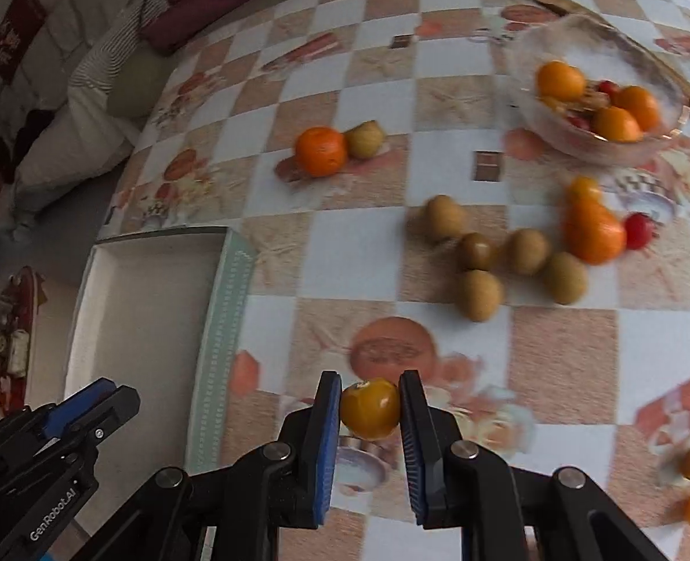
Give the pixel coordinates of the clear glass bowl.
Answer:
[596,89]

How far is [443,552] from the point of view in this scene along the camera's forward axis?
0.480 ft

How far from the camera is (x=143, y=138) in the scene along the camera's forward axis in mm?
411

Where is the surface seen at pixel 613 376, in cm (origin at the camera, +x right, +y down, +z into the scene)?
(14.1, 5.0, 14.4)

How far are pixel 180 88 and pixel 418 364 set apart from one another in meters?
0.48

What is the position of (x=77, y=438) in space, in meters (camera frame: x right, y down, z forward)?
(-0.124, 0.070, 0.117)

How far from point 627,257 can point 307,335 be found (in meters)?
0.20

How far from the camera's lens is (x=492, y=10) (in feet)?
0.85

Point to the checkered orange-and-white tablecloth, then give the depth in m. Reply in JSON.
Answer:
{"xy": [549, 361], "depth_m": 0.161}

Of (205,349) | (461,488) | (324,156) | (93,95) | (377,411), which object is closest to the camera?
(461,488)

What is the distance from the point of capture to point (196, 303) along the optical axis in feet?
0.85

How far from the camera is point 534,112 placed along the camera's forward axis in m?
0.17

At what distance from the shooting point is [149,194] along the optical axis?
34.7 centimetres

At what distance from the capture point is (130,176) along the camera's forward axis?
0.39 metres

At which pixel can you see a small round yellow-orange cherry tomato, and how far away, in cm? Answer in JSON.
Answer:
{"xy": [370, 409], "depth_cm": 10.6}

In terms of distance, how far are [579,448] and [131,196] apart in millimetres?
477

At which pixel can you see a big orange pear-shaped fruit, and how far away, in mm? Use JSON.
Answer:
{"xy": [590, 228], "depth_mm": 147}

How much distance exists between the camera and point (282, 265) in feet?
0.80

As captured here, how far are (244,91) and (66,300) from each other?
1.26m

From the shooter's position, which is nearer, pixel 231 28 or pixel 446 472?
pixel 446 472

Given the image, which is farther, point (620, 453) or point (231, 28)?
point (231, 28)
